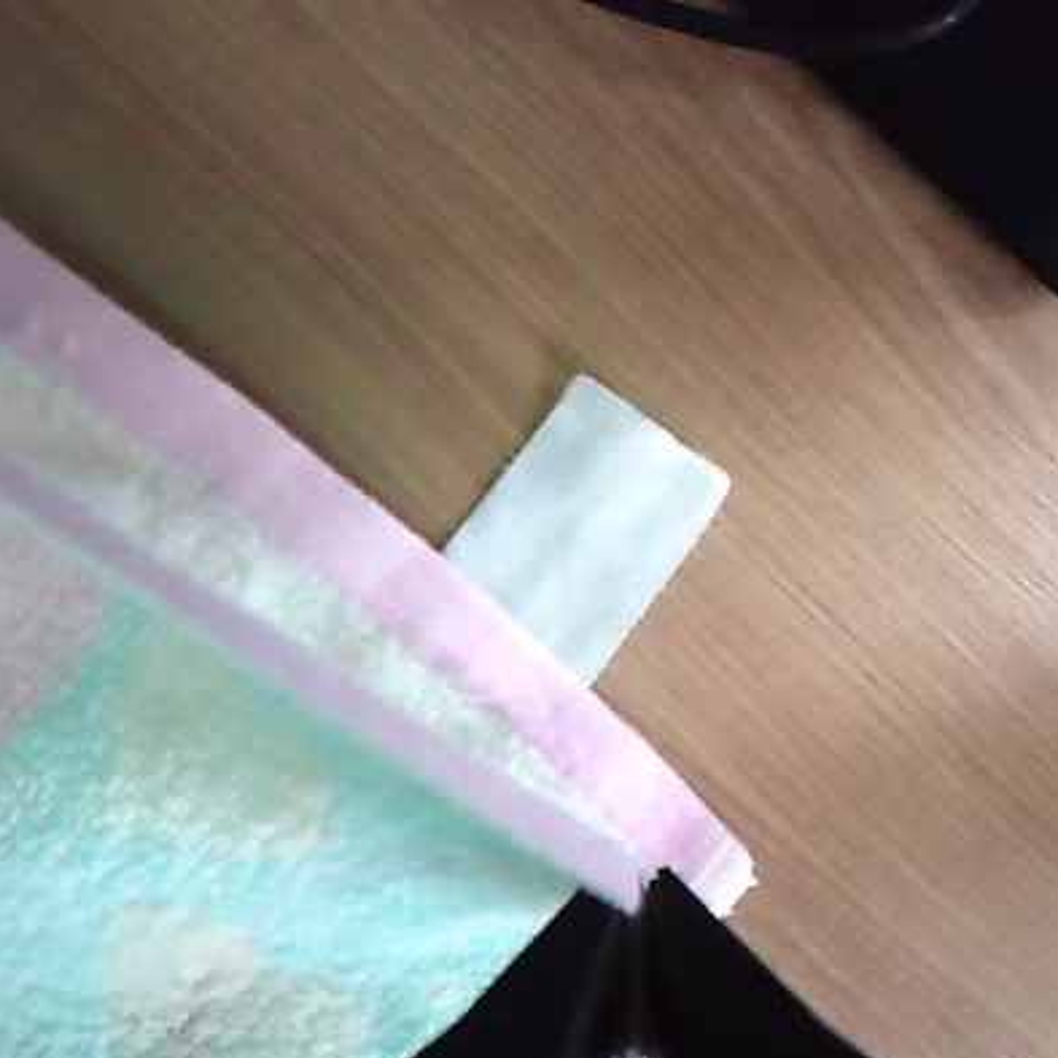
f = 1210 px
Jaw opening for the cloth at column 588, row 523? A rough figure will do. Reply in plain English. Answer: Just about 29 mm.
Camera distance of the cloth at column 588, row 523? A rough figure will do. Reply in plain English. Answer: Approximately 183 mm.
